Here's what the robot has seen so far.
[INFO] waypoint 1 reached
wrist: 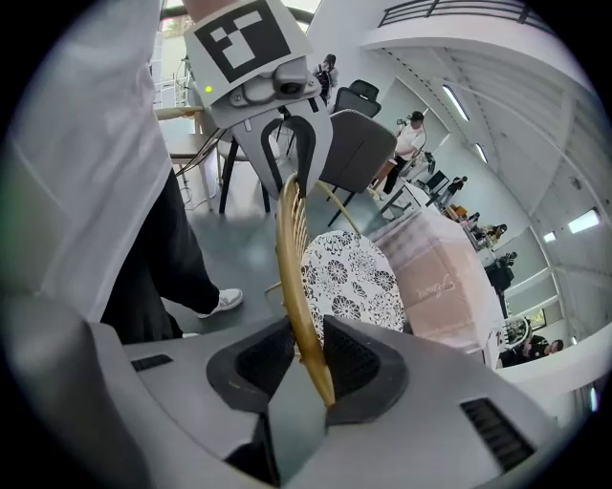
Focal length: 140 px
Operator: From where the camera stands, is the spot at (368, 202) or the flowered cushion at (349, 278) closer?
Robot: the flowered cushion at (349, 278)
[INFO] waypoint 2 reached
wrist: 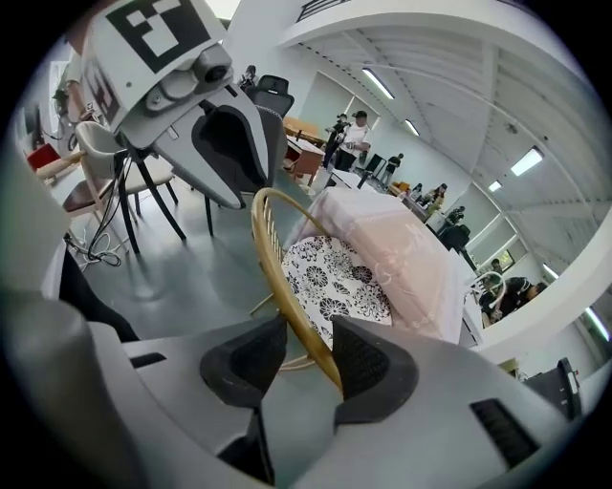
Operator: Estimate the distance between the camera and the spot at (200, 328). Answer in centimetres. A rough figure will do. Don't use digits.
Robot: fifty-six centimetres
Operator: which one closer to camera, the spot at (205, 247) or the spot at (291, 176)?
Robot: the spot at (205, 247)
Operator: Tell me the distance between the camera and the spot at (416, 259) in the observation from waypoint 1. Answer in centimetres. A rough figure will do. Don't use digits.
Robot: fifty-three centimetres
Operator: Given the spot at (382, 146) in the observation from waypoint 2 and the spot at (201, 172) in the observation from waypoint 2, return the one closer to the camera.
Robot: the spot at (201, 172) in the observation from waypoint 2
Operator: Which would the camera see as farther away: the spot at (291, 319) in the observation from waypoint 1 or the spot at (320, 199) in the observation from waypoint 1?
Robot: the spot at (320, 199) in the observation from waypoint 1
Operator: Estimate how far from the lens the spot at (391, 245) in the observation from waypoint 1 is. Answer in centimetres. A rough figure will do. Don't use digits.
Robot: sixty-seven centimetres
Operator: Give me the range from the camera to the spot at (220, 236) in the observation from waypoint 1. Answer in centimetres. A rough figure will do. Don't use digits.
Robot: eighty-four centimetres
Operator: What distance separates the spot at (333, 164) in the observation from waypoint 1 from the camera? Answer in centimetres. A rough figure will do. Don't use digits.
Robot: sixty-eight centimetres
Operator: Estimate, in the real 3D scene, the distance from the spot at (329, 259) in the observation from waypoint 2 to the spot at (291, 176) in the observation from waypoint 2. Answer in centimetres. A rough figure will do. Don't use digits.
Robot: one hundred eighty-nine centimetres
